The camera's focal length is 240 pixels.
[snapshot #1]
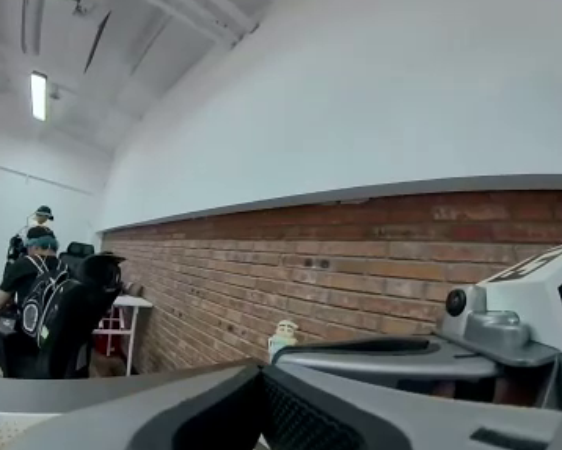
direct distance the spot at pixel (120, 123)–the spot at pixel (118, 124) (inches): 2.0
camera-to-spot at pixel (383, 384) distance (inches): 3.6
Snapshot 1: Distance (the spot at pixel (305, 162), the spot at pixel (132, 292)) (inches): 76.5
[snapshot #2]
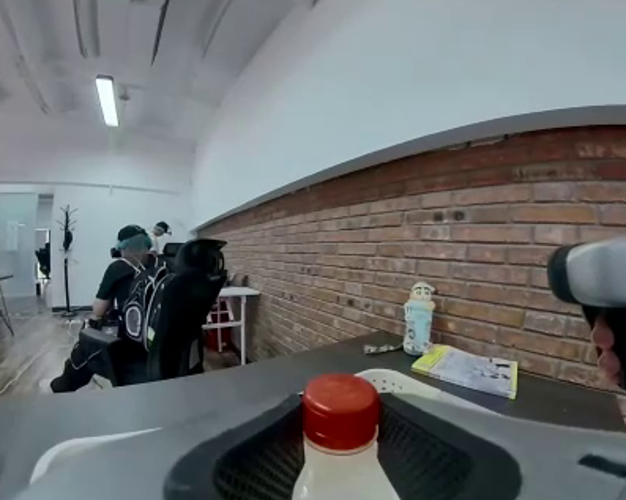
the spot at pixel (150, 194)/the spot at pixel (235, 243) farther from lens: spot at pixel (150, 194)
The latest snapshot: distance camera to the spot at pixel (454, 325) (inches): 25.9
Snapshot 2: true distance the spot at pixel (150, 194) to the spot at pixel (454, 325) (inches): 189.8
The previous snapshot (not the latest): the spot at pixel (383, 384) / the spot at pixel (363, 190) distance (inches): 28.0
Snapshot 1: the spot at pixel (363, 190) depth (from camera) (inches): 29.3
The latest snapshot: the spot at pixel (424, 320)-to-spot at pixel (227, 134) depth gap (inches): 72.9
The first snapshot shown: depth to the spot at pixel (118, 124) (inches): 127.2
